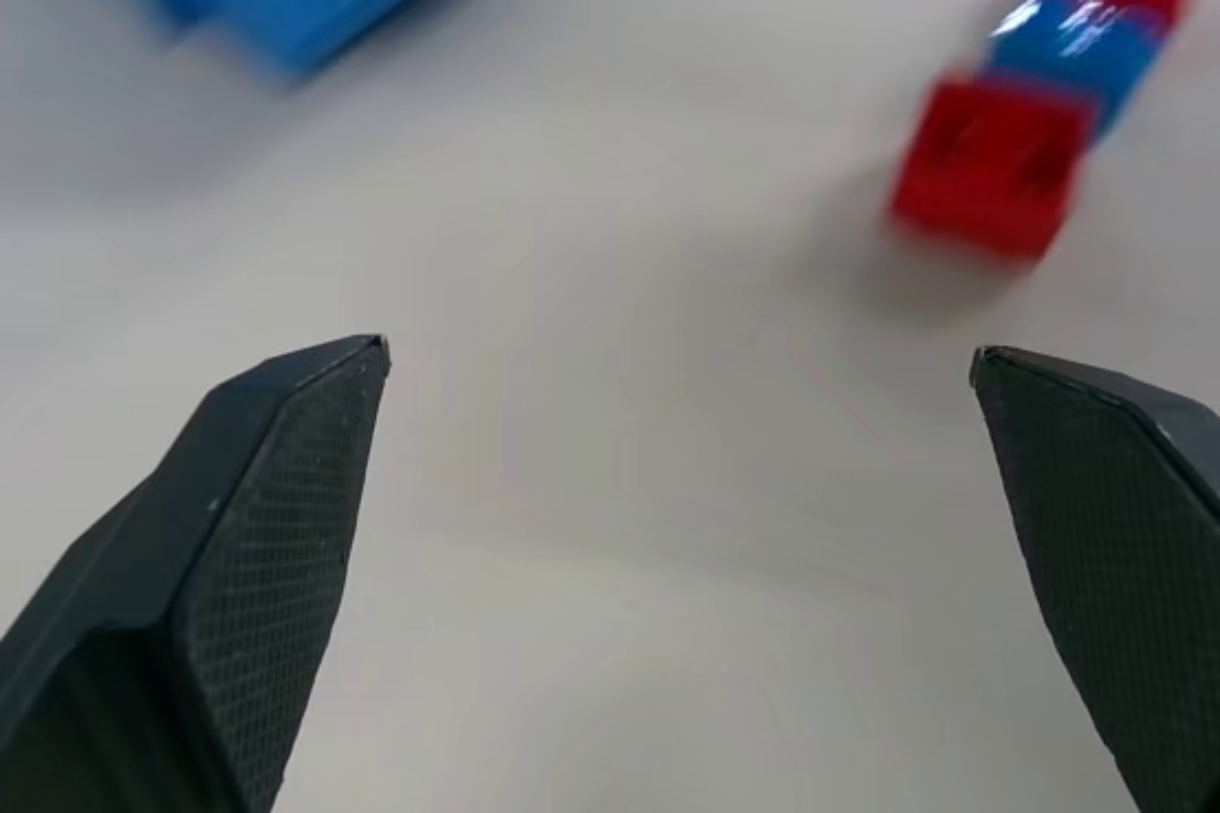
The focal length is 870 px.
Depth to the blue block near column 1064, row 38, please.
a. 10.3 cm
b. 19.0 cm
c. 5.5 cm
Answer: b
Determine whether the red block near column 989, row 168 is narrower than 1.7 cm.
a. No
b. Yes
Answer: a
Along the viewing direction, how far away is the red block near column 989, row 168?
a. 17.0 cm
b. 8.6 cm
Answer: a
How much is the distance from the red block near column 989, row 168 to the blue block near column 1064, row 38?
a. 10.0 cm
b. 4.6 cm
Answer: b
